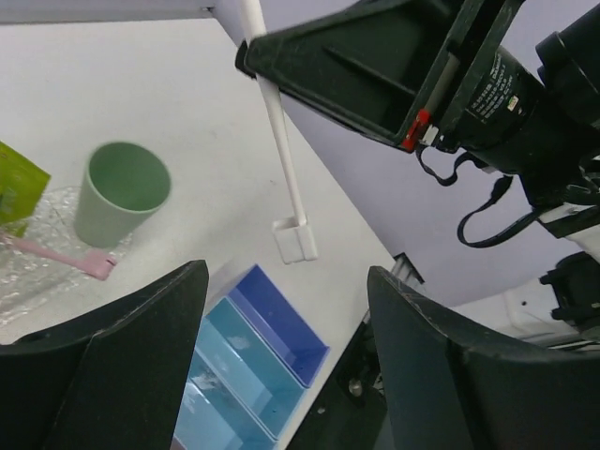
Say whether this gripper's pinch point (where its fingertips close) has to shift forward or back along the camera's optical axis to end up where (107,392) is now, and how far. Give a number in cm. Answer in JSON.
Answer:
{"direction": "back", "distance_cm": 7.4}

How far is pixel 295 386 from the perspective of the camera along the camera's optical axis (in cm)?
48.3

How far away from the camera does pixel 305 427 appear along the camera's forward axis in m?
0.54

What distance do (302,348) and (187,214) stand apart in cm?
27.0

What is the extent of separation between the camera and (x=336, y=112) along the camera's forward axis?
0.17 meters

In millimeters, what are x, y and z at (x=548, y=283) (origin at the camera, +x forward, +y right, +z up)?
(466, 321, -70)

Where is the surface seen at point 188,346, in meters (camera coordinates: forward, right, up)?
(0.128, -0.038, -0.041)

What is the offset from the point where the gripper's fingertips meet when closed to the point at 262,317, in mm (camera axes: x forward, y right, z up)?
(418, -50, -119)

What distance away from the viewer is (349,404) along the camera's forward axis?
2.010 feet

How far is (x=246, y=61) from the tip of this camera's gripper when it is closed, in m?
0.09

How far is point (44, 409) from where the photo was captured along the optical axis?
0.06 meters

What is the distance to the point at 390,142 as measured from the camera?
18.3 centimetres

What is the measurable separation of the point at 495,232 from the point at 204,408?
650 millimetres

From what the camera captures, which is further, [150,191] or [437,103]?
[150,191]

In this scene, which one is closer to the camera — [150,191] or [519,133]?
[519,133]

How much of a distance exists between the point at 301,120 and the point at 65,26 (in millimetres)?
483

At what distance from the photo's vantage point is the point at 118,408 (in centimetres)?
8.0

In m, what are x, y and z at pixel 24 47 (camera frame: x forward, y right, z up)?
(0.508, -0.380, 0.253)

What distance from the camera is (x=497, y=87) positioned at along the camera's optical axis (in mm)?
194

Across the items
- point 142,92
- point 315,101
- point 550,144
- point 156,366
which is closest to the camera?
point 156,366

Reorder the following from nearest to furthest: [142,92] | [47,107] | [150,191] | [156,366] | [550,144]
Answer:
[156,366] → [550,144] → [150,191] → [47,107] → [142,92]

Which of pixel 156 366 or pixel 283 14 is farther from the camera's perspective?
pixel 283 14

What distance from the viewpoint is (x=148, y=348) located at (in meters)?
0.10

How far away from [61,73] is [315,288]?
0.52 m

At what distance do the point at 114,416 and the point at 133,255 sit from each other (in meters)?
0.45

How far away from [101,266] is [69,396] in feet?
0.96

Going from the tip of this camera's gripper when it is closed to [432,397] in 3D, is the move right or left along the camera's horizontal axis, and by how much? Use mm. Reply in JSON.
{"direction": "right", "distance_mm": 33}
